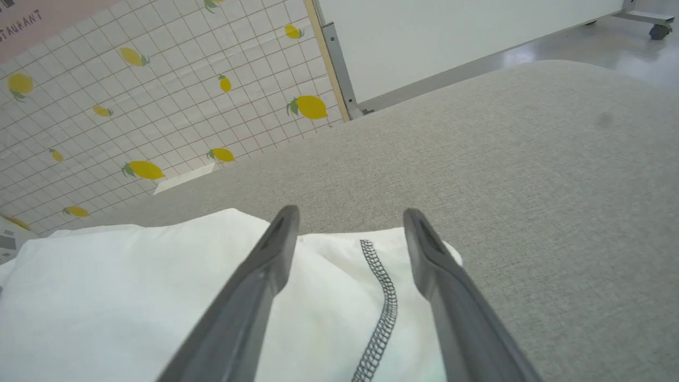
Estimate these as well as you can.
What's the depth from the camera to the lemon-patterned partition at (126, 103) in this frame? about 0.75 meters
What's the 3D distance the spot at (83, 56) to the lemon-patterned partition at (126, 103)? about 0.14 meters
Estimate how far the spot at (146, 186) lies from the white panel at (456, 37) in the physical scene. about 1.20 meters
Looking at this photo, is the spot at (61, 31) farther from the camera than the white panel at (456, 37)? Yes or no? no
